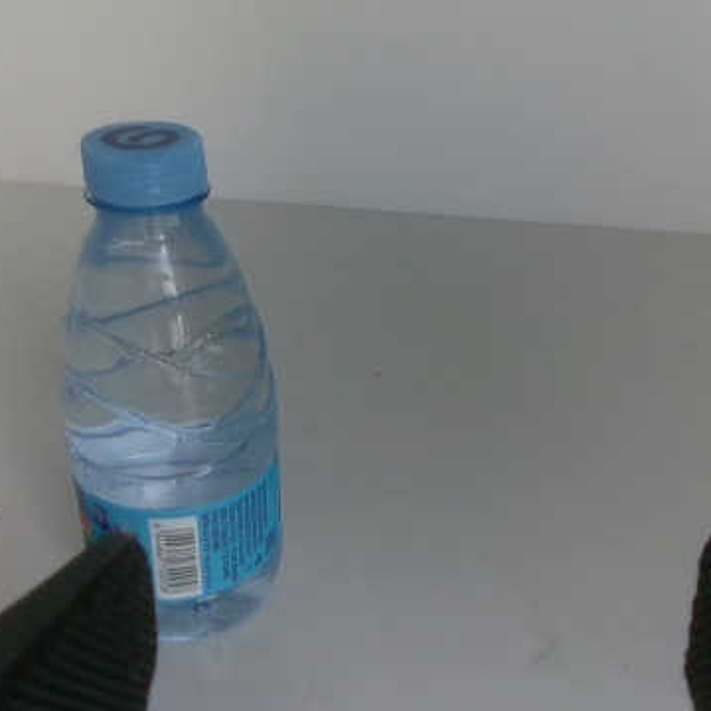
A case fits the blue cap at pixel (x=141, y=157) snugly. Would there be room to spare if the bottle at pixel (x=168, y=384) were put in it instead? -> no
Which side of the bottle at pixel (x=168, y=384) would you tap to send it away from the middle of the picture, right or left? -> right
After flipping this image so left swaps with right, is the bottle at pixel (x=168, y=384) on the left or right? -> right
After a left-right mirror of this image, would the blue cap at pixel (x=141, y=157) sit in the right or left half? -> right
